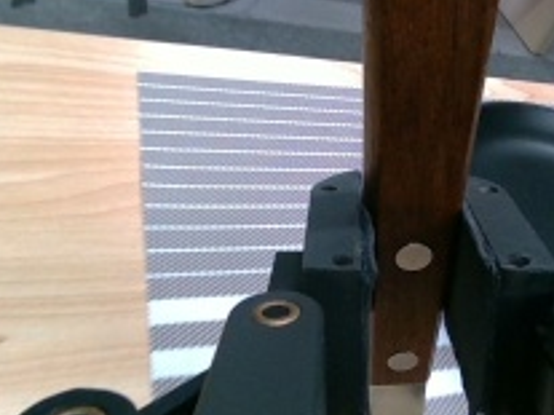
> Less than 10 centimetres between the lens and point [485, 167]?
No.
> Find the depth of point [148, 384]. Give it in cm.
22.3 centimetres.
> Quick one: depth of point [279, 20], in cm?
159.9 centimetres.
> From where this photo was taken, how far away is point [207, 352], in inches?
9.3 inches.
